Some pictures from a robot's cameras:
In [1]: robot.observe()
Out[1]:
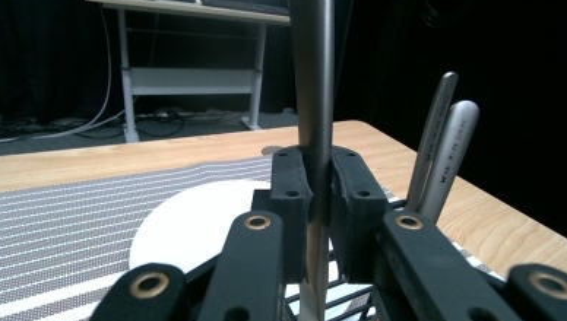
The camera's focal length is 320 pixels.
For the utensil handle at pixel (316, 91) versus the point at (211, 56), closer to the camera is the utensil handle at pixel (316, 91).
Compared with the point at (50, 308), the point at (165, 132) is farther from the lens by 1604 mm.
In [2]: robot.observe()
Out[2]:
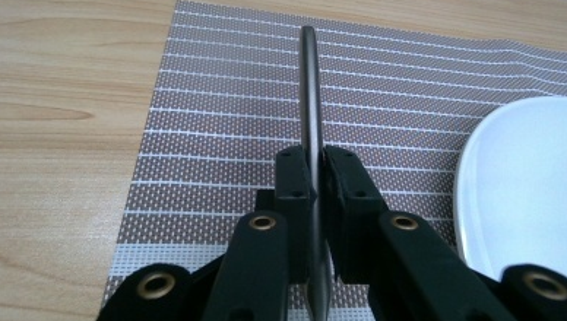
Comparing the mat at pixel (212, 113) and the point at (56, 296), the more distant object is the mat at pixel (212, 113).
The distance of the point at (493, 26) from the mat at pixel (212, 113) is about 231 mm.
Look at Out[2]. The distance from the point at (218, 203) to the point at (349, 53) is 125 mm.
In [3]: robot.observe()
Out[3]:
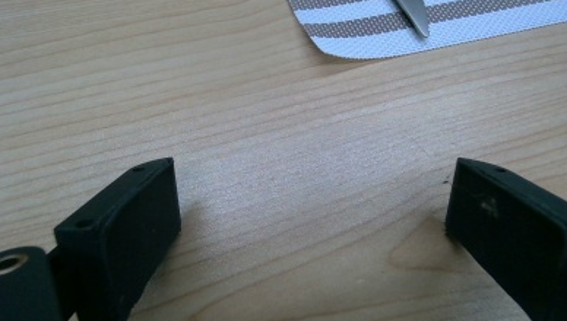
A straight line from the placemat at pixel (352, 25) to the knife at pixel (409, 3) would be 29 mm long.
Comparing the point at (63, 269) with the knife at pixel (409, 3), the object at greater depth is the knife at pixel (409, 3).
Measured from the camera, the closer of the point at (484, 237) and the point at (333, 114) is the point at (484, 237).
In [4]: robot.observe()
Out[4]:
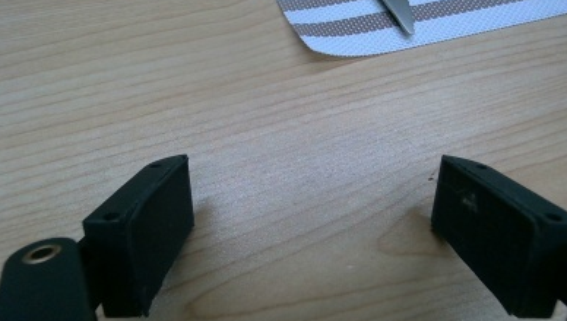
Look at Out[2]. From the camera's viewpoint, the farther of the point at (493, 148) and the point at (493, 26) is the point at (493, 26).
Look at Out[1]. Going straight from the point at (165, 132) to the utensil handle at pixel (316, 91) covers 1880 mm.
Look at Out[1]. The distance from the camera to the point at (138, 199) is 347 mm.
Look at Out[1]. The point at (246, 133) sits 532 mm from the camera.
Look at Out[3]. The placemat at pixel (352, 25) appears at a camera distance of 142 mm.
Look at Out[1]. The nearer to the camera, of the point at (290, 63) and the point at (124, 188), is the point at (124, 188).
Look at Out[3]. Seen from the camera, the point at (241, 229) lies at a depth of 103 mm.
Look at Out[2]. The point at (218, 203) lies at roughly 126 mm from the camera.
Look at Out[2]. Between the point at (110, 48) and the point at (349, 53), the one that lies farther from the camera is the point at (349, 53).
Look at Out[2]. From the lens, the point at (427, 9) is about 240 mm away.
